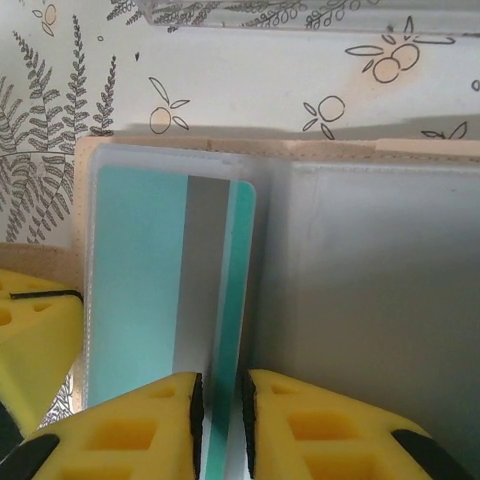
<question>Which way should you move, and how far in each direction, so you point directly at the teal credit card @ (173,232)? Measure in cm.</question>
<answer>left 1.2, up 3.1</answer>
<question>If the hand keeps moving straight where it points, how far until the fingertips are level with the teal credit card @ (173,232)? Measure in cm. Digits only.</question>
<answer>2.2</answer>
